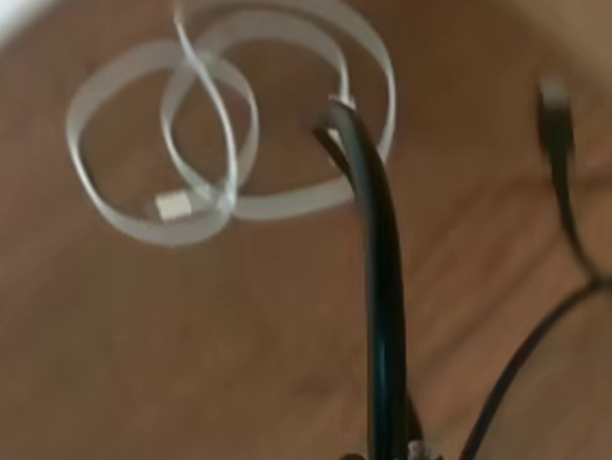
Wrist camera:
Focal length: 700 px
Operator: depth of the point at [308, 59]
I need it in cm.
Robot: 38.0 cm.
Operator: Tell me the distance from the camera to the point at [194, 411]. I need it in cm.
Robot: 33.5 cm.
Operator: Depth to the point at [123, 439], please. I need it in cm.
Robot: 33.8 cm.
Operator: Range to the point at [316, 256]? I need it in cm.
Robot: 34.5 cm.
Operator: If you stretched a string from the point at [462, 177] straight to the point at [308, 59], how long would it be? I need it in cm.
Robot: 10.7 cm.
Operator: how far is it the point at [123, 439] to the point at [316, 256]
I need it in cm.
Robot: 12.8 cm.
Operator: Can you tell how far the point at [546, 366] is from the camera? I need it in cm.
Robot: 30.6 cm.
